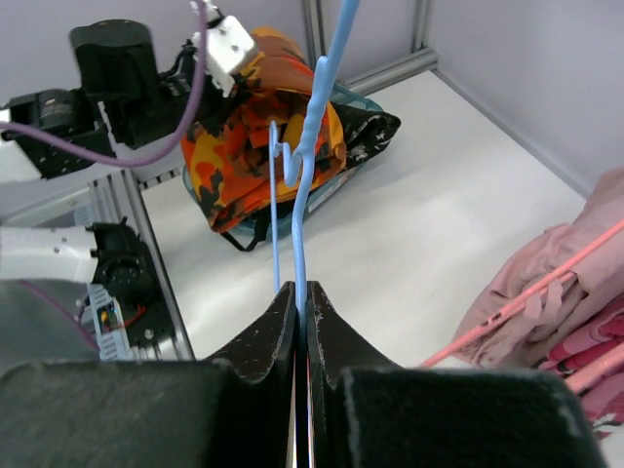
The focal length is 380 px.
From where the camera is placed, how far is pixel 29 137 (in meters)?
0.353

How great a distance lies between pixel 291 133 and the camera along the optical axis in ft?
1.953

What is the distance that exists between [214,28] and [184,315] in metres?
0.422

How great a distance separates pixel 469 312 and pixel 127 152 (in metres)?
0.699

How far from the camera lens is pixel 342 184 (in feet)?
2.398

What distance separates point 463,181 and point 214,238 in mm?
473

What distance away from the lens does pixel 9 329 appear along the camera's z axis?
631 mm

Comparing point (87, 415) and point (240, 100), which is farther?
point (240, 100)

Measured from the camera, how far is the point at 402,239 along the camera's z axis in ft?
2.153

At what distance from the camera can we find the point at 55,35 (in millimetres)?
570

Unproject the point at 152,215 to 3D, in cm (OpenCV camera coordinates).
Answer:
(-30.8, -4.1, 73.5)

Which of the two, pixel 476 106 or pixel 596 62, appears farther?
pixel 476 106

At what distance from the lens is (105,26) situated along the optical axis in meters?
0.352

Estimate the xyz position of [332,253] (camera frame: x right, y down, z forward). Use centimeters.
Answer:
(3.6, 2.7, 65.4)

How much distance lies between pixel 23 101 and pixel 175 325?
0.363 m

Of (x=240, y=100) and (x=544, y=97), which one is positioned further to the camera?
(x=544, y=97)

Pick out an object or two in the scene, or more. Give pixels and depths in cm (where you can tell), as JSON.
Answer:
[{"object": "dark bag", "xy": [375, 132], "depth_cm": 60.2}, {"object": "bare thin blue wire hanger", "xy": [314, 117]}]

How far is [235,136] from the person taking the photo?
59.2 centimetres
